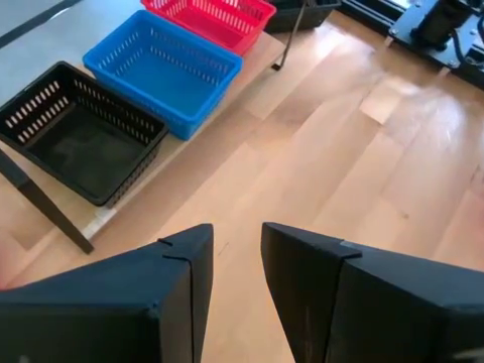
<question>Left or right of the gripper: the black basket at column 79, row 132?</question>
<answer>left</answer>
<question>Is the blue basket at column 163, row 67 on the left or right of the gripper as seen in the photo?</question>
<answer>left</answer>
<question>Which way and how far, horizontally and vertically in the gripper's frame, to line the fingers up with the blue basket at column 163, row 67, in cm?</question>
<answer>left: 6.7 cm and up: 5.5 cm</answer>
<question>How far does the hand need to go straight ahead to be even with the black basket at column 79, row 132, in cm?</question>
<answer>31.0 cm</answer>
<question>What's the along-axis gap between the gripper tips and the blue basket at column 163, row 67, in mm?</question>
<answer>382 mm</answer>
